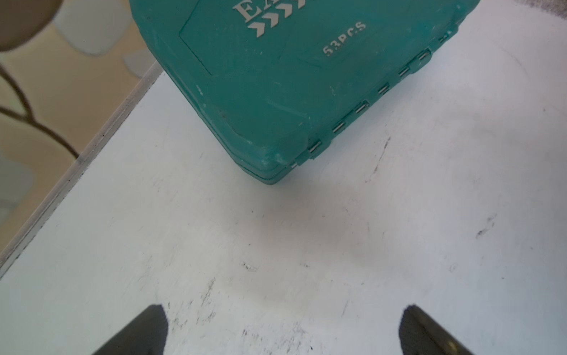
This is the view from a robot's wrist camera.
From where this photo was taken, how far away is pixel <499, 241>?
Maybe 18.5 cm.
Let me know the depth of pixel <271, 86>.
Around 16.7 cm.
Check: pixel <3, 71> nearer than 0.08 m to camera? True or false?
False.
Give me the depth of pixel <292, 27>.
Close to 18.3 cm.
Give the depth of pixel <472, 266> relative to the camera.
It's roughly 18.0 cm from the lens.
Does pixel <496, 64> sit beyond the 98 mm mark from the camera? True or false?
True.
